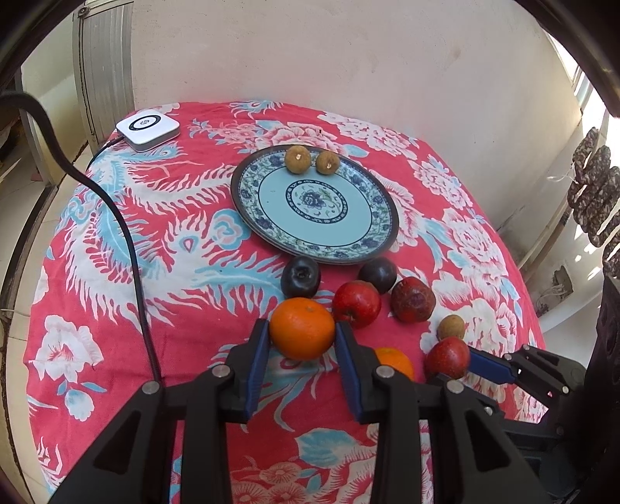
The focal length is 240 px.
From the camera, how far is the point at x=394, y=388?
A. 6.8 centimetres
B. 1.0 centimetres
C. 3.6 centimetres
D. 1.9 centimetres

A

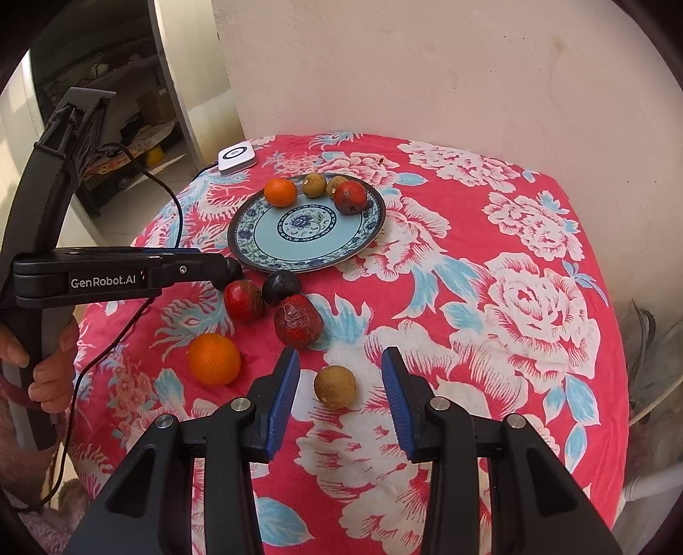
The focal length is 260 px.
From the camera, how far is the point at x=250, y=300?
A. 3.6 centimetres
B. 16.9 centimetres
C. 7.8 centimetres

B

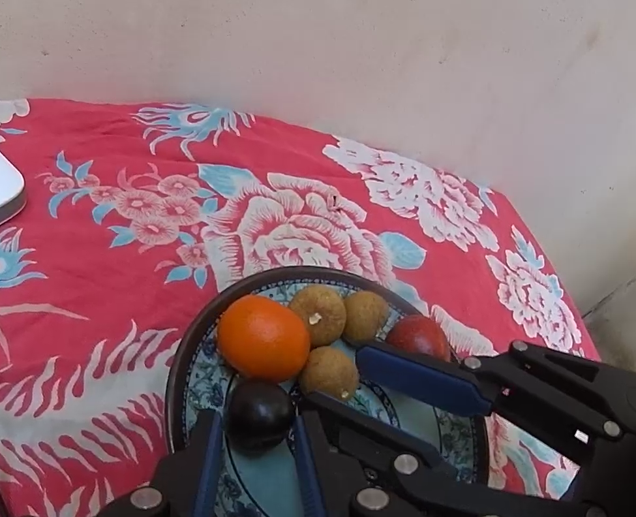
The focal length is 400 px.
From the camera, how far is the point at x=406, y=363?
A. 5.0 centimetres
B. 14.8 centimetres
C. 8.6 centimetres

B

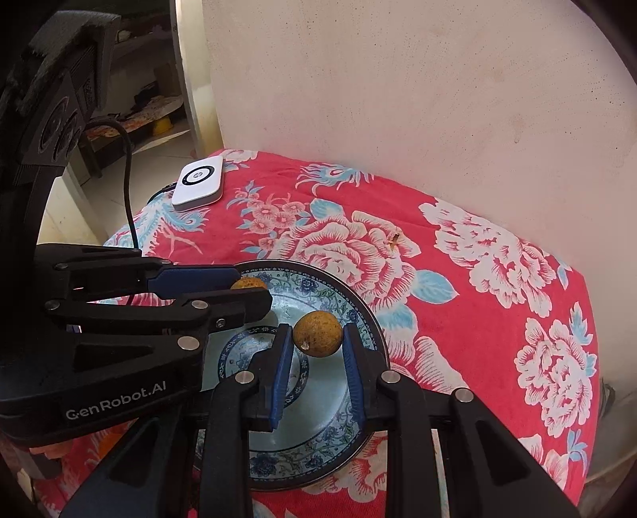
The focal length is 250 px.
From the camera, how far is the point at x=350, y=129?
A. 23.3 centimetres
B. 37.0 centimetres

A

